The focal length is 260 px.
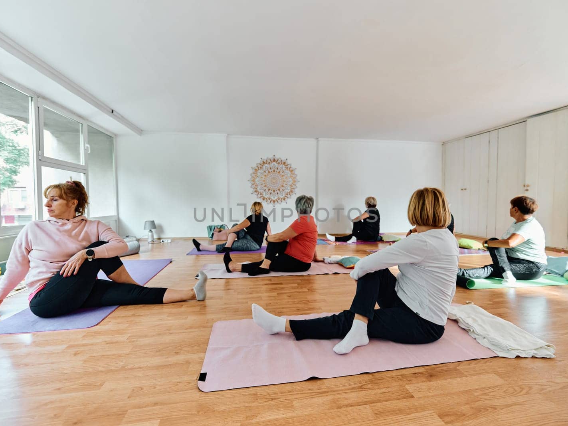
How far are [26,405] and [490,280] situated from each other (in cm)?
376

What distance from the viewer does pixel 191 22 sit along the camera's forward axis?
7.76 feet

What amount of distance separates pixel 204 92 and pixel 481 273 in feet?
14.2

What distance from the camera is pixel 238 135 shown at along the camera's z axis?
6.64 m

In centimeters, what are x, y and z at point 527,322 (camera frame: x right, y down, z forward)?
(173, 78, 185)

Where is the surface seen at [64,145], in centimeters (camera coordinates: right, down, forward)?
(-379, -117, 450)

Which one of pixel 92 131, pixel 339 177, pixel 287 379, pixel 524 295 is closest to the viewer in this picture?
pixel 287 379

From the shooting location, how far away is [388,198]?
24.1ft

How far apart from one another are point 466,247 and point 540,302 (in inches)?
116

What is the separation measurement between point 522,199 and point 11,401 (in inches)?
158

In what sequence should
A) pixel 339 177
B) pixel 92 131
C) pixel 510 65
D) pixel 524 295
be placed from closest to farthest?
pixel 524 295, pixel 510 65, pixel 92 131, pixel 339 177

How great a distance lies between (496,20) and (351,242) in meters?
4.09

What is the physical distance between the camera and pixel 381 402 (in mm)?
1088

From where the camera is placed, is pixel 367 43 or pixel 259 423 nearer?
pixel 259 423

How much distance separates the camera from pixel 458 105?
14.8ft

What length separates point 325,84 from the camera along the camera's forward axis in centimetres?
365

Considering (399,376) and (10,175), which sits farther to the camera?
(10,175)

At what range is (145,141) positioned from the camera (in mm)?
6261

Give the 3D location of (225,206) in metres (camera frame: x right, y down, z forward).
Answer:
(-1.49, -0.17, 6.62)

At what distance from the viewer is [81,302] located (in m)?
1.94

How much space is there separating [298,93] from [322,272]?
2710mm

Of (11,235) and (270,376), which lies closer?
(270,376)

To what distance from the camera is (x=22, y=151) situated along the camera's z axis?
3.60m
